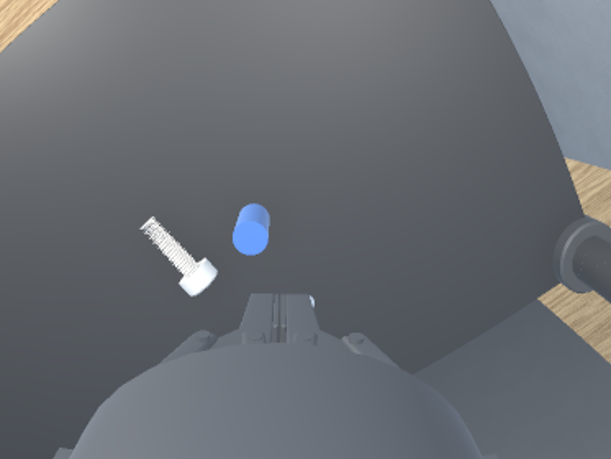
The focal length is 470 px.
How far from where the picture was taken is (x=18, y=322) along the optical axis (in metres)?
0.489

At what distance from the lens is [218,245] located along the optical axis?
0.477 meters

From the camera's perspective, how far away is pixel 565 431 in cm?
58.3

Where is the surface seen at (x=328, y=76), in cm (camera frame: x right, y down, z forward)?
(2.3, -14.8, 43.8)

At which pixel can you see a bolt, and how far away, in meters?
[187,264], 0.454 meters

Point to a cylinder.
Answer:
[251, 230]

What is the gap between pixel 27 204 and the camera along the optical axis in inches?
17.78

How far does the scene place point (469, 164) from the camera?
469 millimetres

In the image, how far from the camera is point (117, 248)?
0.472 metres

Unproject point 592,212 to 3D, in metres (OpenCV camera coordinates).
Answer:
(0.911, -0.060, 1.302)

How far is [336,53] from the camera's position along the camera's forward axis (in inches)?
17.02

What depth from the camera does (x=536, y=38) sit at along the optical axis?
0.671m
